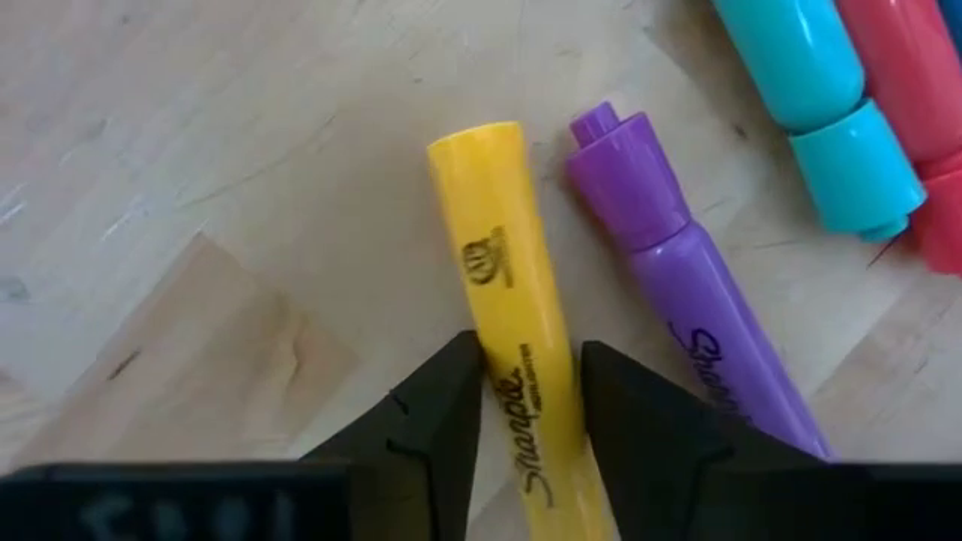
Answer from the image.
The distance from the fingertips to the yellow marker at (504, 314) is 1.0 inches.
